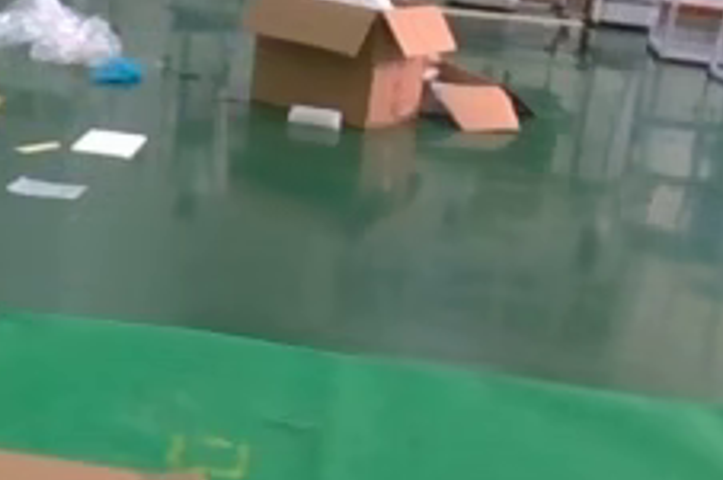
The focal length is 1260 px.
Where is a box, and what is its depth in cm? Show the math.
Position in the image: (331, 56)
Endpoints: (258, 49), (426, 72)
Size in pixels = √((426 - 258)² + (72 - 49)²) = 170 px
Actual size ≈ 55.9 cm
Distance = focal length × actual size / size in pixels = 1260 × 55.9 / 170 = 414.3 cm
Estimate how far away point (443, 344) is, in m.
2.772
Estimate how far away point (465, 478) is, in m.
0.620
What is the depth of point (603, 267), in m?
3.267
